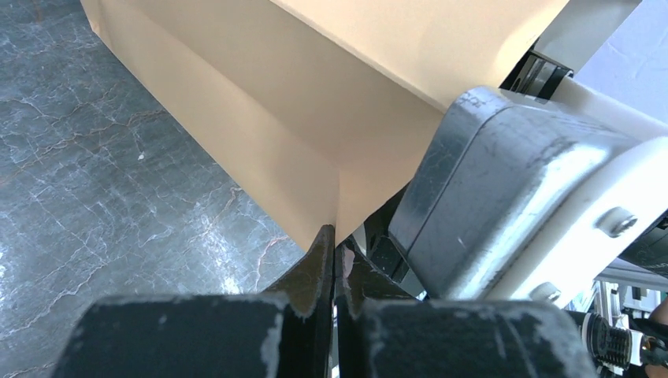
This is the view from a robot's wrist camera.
Which is nearer to the camera, would you say: the point at [87, 302] or the point at [325, 284]? Reply in plain English.
Answer:
The point at [325, 284], by the look of it.
depth of the point at [200, 147]
Reply in plain English.
Answer:
It's roughly 29.7 centimeters from the lens.
17 centimeters — is the point at [128, 136] closer than that to the camera?
Answer:
No
Work out how far the point at [68, 321] is from the camera's viewpoint. Reply in plain English.
Answer:
Approximately 24.0 centimeters.
The point at [377, 290] nearer to the lens than the point at [142, 289]?
Answer:
Yes
